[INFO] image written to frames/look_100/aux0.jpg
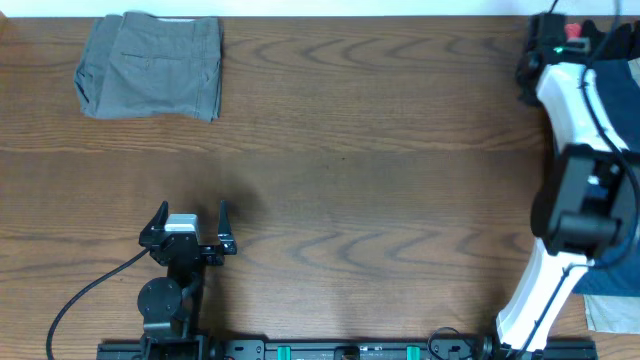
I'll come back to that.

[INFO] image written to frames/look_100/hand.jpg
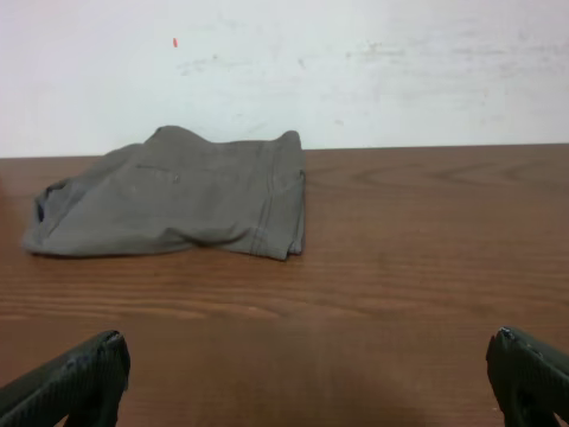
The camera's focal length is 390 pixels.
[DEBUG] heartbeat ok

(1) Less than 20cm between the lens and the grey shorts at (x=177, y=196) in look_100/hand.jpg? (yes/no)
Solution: No.
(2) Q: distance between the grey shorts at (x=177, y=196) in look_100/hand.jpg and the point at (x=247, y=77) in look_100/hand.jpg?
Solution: The straight-line distance between the grey shorts at (x=177, y=196) in look_100/hand.jpg and the point at (x=247, y=77) in look_100/hand.jpg is 20.6cm.
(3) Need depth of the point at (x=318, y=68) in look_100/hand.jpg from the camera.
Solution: Seen from the camera, the point at (x=318, y=68) in look_100/hand.jpg lies at a depth of 52.9cm.
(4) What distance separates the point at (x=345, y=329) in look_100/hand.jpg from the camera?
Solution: In camera coordinates, the point at (x=345, y=329) in look_100/hand.jpg has a depth of 30.3cm.
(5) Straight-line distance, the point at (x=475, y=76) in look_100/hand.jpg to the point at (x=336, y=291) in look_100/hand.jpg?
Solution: The estimated distance from the point at (x=336, y=291) in look_100/hand.jpg to the point at (x=475, y=76) in look_100/hand.jpg is 38.9cm.
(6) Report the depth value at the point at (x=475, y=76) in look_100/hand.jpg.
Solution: The depth of the point at (x=475, y=76) in look_100/hand.jpg is 52.1cm.
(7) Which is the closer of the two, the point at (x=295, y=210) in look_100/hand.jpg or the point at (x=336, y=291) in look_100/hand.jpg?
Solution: For the point at (x=295, y=210) in look_100/hand.jpg versus the point at (x=336, y=291) in look_100/hand.jpg, closer to the camera is the point at (x=336, y=291) in look_100/hand.jpg.
